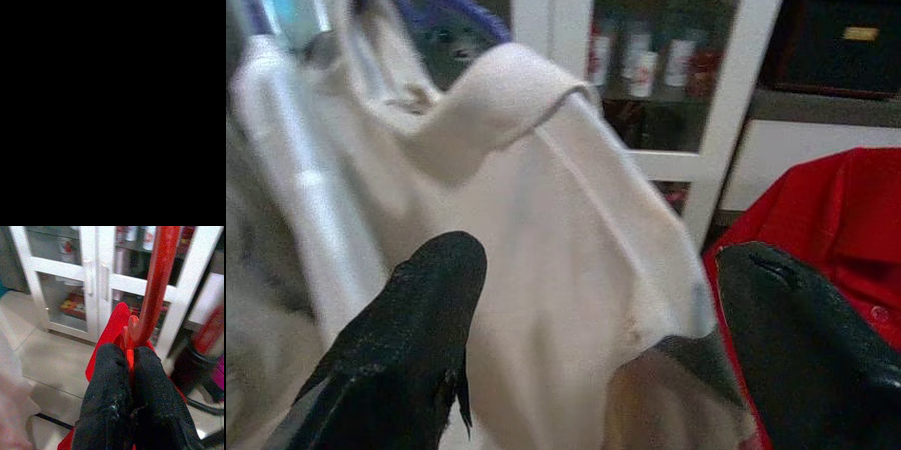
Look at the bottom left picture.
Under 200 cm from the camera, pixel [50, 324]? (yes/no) Yes.
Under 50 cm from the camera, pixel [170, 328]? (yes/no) No.
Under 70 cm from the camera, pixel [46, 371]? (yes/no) No.
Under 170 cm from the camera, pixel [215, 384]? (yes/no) Yes.
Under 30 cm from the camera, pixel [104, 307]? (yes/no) No.
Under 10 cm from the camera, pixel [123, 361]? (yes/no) Yes.
